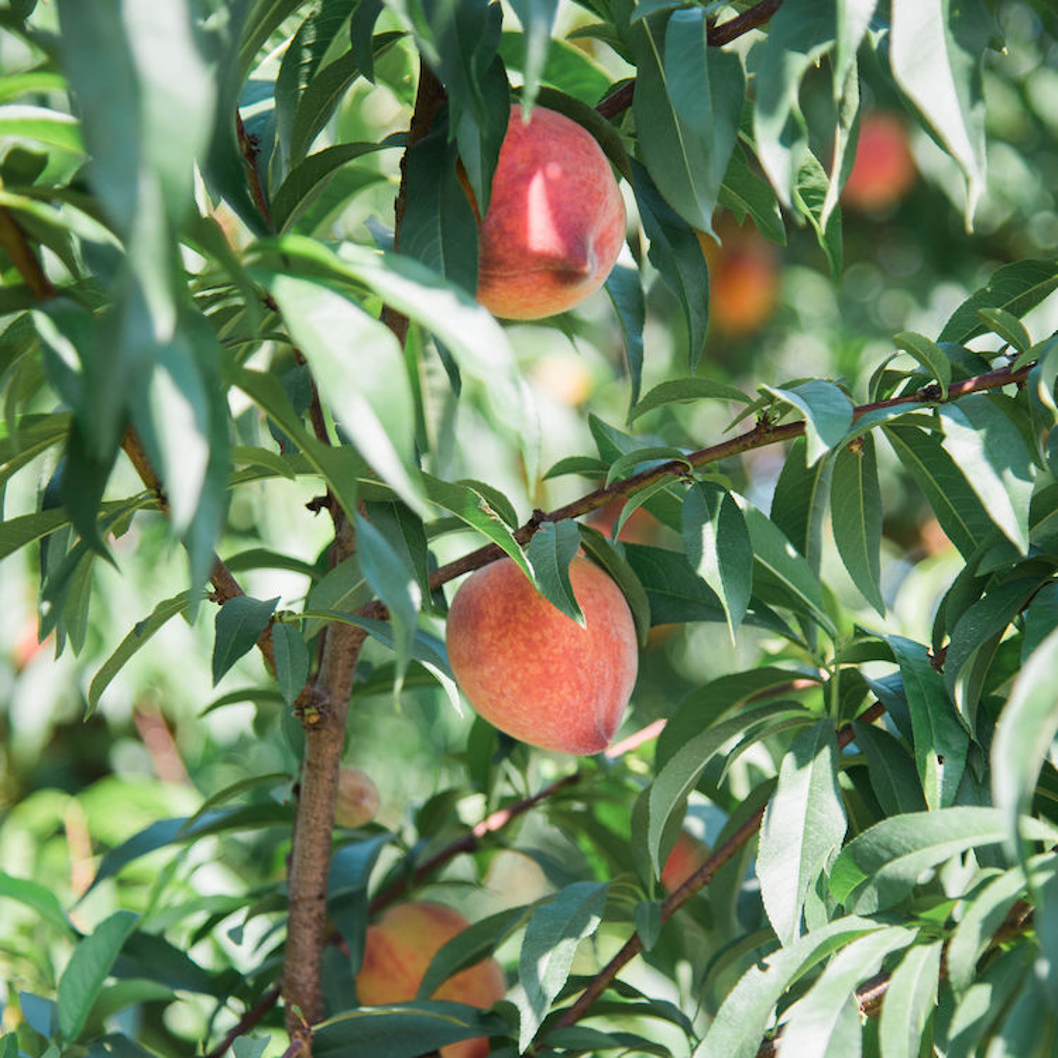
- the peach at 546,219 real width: 3.0 in
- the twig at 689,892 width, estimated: 0.2 in
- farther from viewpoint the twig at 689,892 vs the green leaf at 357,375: The twig
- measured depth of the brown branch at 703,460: 27.1 in
